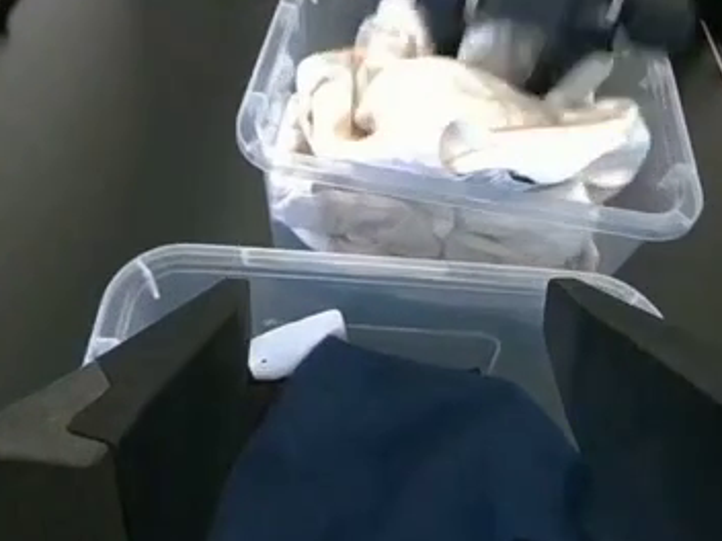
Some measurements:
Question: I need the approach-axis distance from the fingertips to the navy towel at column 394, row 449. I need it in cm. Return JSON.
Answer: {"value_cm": 14.0}

